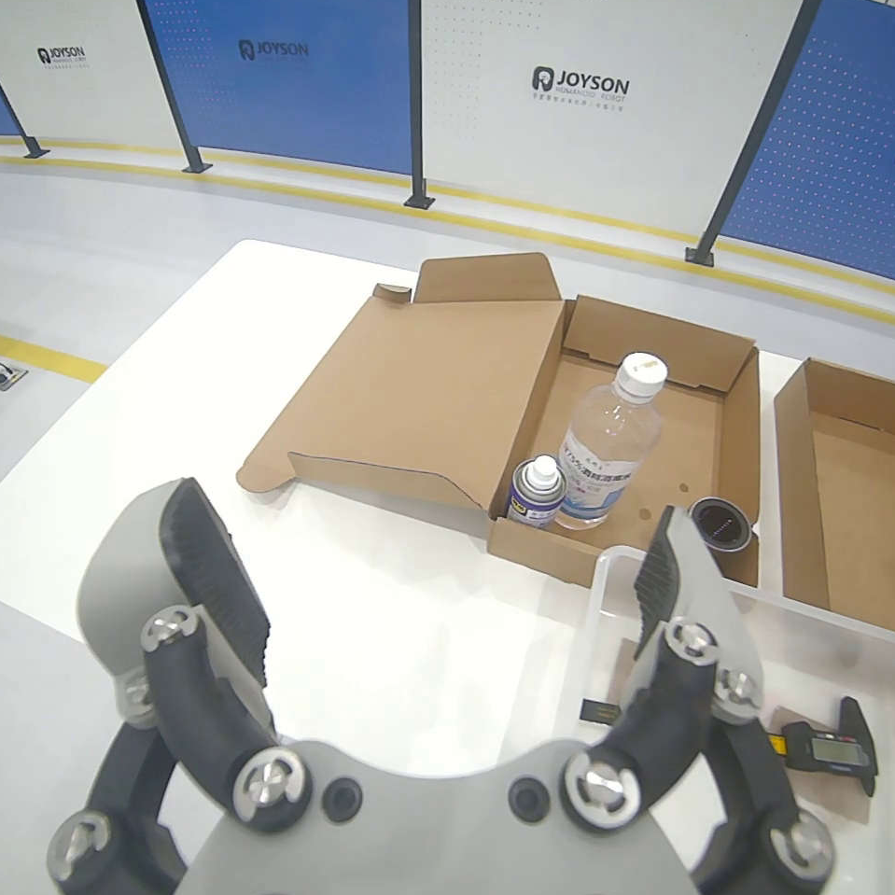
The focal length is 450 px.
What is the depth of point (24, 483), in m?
0.464
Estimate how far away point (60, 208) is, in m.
2.403
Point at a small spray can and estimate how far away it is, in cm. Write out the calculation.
Pixel: (538, 483)
Edges: (512, 484), (563, 495)
Apparent span = √((563 - 512)² + (495 - 484)²) = 52 px
Actual span ≈ 4.1 cm
Distance = focal length × actual span / apparent span = 450 × 4.1 / 52 = 35.5 cm
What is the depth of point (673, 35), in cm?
155.7
